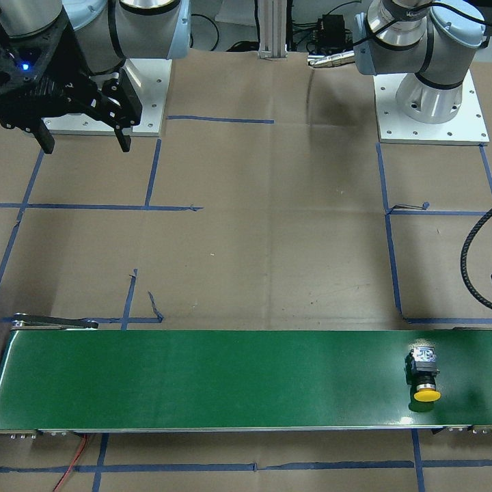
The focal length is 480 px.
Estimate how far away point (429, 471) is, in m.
0.744
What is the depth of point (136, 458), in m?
0.733
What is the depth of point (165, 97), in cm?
110.1
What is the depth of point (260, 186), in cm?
99.8
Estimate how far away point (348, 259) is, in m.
0.928
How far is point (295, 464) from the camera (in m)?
0.739
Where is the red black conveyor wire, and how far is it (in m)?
(84, 435), 0.721 m
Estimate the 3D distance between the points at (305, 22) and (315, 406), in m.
2.088
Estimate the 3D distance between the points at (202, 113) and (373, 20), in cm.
43.2
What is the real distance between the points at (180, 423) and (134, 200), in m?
0.476
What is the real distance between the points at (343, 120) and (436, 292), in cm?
45.6
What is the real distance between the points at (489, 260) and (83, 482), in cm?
80.2
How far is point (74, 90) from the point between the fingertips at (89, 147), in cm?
9.7
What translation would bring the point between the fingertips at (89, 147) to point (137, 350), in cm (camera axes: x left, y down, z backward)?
0.1, 28.2, -16.6
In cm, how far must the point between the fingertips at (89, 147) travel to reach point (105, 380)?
35.5
